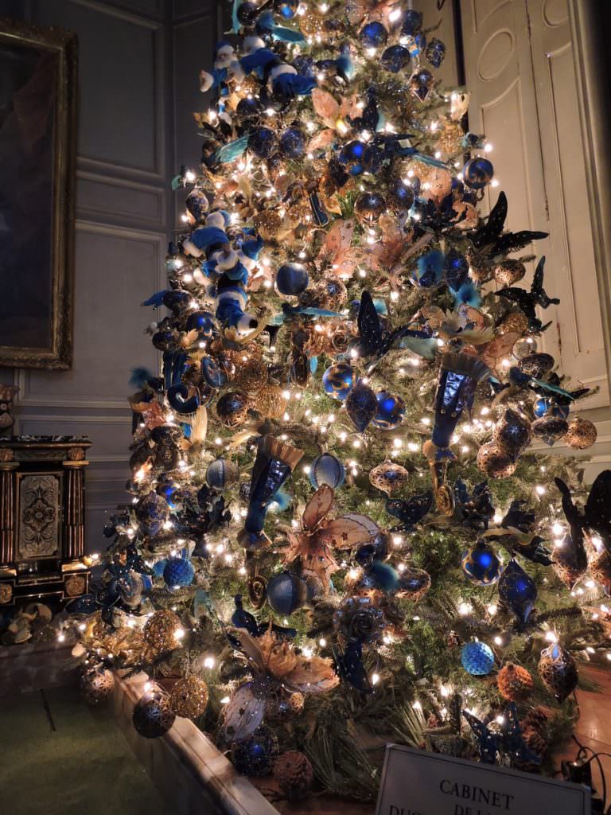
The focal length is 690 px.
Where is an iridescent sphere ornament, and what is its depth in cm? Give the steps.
Position in the image: (153, 715)
Edge pixels: (147, 738), (158, 692)
Apparent size = sqrt((158 - 147)^2 + (738 - 692)^2) = 47 px
Real size: about 9.3 cm
Distance from the camera = focal length * real size / apparent size = 690 * 9.3 / 47 = 136.5 cm
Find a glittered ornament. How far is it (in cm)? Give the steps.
Position in the image: (517, 590)
Edge pixels: (510, 561), (525, 621)
Apparent size = sqrt((525 - 510)^2 + (621 - 561)^2) = 62 px
Real size: about 10.9 cm
Distance from the camera = focal length * real size / apparent size = 690 * 10.9 / 62 = 121.3 cm
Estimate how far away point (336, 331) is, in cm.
145.8
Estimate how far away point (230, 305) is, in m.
1.47
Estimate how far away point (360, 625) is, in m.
1.19
